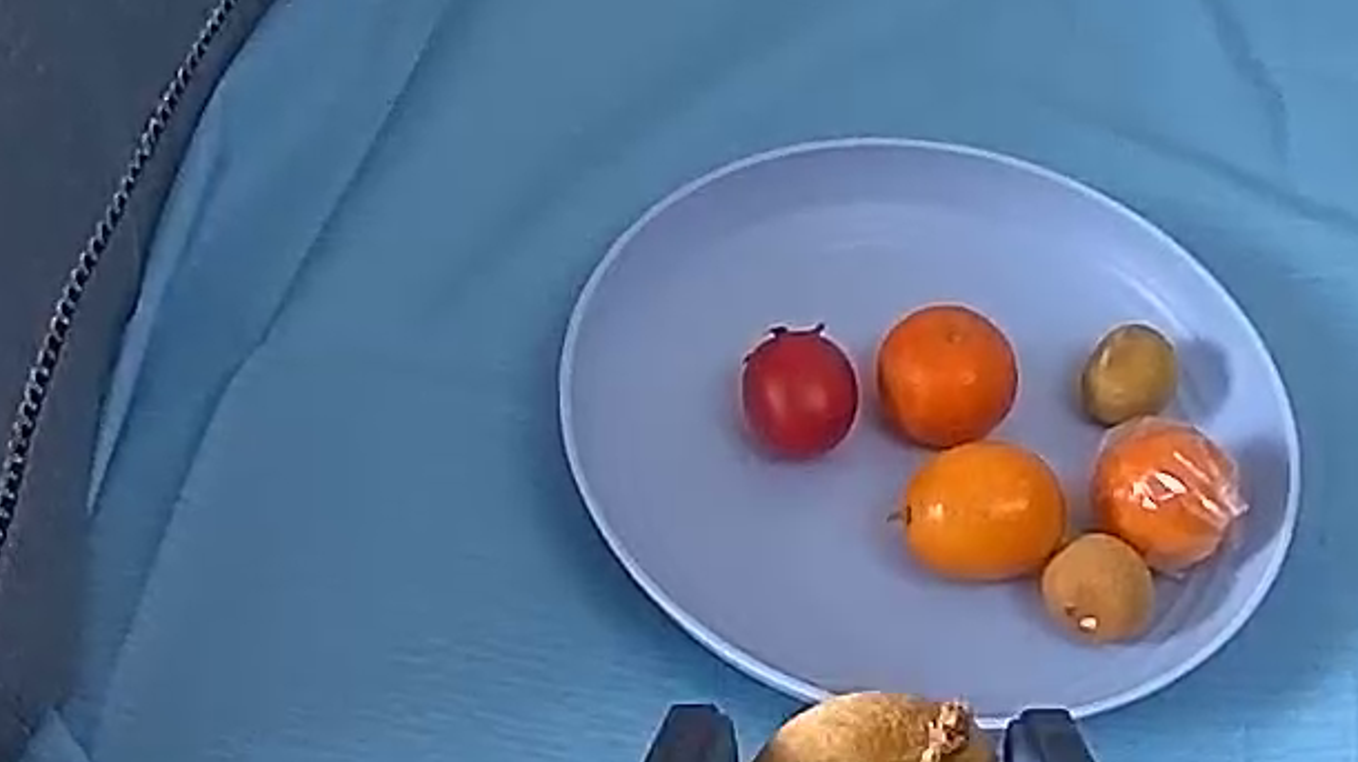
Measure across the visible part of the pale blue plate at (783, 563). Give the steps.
Actual size ~ 19.5 cm
Edges: (560, 377), (1298, 479)
Size in pixels = sqrt((1298 - 560)**2 + (479 - 377)**2) = 745 px
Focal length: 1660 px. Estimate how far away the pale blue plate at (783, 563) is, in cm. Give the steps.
Depth = focal length * actual size / size in pixels = 1660 * 19.5 / 745 = 43.4 cm
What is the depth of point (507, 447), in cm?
43.1
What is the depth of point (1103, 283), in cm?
48.3
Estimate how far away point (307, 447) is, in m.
0.421
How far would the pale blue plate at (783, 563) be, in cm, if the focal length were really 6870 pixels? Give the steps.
Depth = focal length * actual size / size in pixels = 6870 * 19.5 / 745 = 179.8 cm
